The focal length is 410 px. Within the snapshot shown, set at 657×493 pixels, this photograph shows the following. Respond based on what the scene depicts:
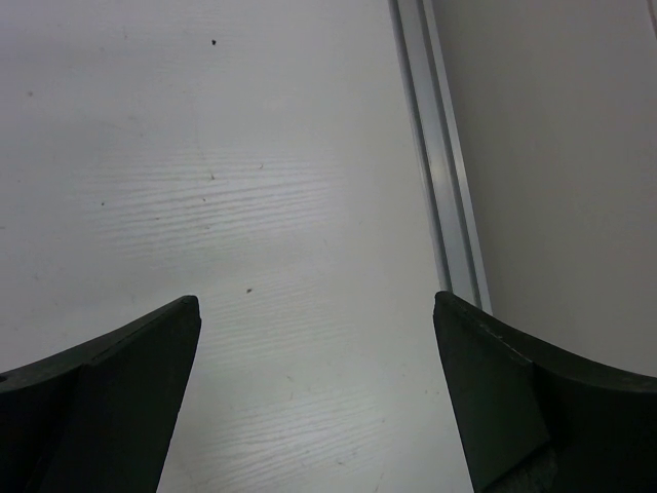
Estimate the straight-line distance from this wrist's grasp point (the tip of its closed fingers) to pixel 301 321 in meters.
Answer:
0.164

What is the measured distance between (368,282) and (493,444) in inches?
9.31

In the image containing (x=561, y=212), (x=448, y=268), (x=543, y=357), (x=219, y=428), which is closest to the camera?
(x=543, y=357)

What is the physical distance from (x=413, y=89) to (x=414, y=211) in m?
0.115

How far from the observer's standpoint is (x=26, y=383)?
0.235 feet

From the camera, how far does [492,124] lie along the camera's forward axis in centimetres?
37.8

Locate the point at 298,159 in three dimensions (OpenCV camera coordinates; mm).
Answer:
(-26, -71, 321)

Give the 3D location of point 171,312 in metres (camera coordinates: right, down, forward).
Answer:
(-0.048, 0.019, 0.123)

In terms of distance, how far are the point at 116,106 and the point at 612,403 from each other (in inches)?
12.38

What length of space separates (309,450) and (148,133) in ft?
0.845

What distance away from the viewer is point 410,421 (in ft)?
1.088

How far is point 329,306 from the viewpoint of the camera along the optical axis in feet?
1.041

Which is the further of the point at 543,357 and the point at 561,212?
the point at 561,212

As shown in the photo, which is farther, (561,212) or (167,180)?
(561,212)

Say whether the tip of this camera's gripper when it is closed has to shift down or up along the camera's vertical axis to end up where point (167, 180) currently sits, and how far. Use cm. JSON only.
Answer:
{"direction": "up", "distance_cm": 6.8}

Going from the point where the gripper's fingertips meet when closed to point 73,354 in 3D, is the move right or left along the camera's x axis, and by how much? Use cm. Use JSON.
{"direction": "left", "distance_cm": 5.3}

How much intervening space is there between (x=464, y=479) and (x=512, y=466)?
309mm

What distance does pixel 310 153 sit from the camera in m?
0.326

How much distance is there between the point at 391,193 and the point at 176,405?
26.3cm

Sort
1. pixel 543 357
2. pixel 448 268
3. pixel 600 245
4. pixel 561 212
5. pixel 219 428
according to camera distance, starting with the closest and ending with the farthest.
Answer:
pixel 543 357
pixel 219 428
pixel 600 245
pixel 561 212
pixel 448 268

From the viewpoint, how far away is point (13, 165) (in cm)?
25.3

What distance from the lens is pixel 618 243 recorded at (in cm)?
29.0

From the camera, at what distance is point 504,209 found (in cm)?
37.9

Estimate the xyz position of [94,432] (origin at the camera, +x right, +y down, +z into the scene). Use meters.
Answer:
(-0.049, 0.038, 0.083)

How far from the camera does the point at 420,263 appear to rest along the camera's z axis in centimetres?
35.1

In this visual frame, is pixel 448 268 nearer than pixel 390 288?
No

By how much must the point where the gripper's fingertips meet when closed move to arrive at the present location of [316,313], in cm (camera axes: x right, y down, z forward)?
(-0.6, 3.0, 16.4)
